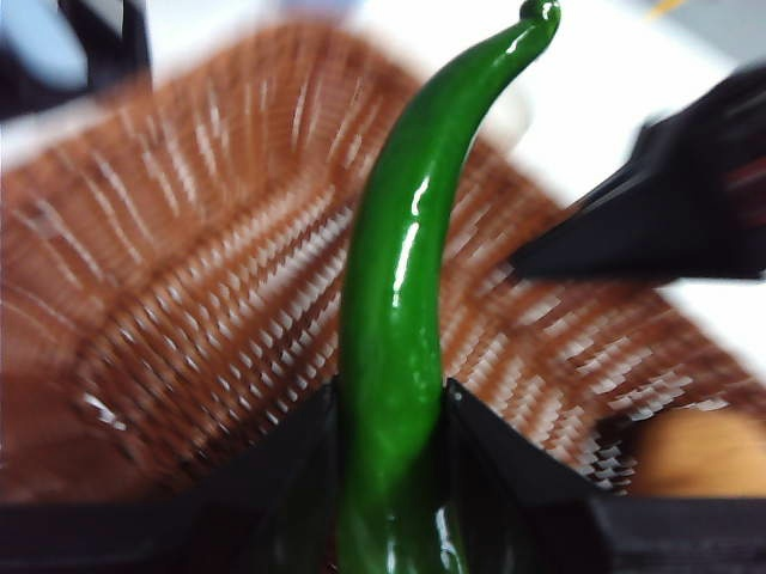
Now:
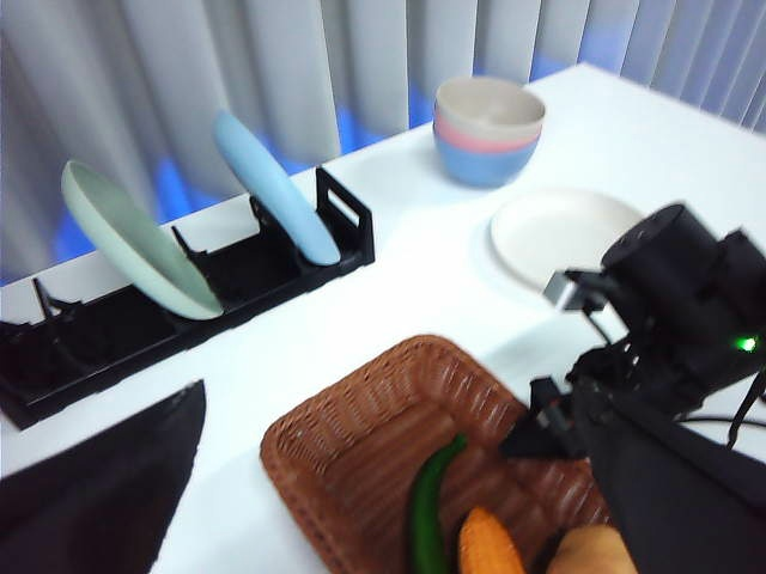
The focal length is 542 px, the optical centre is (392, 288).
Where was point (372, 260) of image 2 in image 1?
[146, 69]
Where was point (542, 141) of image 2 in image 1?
out of view
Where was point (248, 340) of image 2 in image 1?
out of view
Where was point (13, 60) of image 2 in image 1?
out of view
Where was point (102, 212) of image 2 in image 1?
out of view
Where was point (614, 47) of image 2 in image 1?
out of view
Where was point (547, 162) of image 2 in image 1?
out of view
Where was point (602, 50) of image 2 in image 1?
out of view
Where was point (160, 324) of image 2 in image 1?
out of view
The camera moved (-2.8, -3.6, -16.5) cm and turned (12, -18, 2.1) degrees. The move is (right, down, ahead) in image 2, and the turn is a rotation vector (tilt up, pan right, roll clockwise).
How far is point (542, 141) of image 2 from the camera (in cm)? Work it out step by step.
Match in image 1: out of view, so can't triangulate
Depth by eye ≈ 88.8 cm
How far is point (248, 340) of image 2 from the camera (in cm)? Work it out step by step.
Match in image 1: out of view, so can't triangulate
Depth by eye ≈ 58.9 cm
